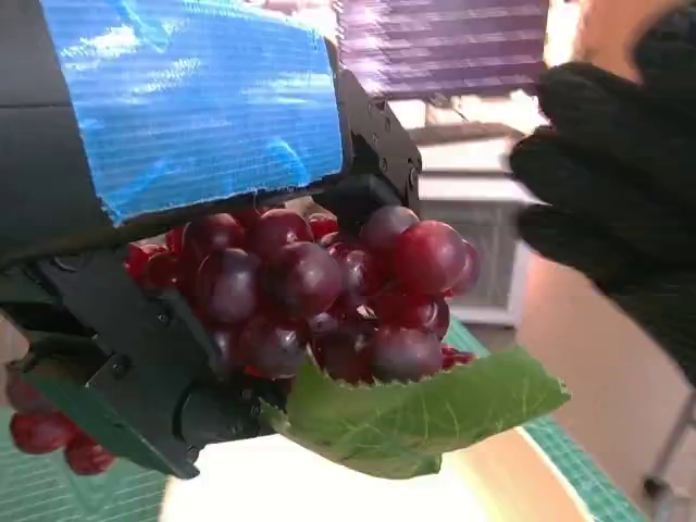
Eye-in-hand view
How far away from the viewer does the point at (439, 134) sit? 52.7 in
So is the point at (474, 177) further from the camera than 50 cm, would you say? yes
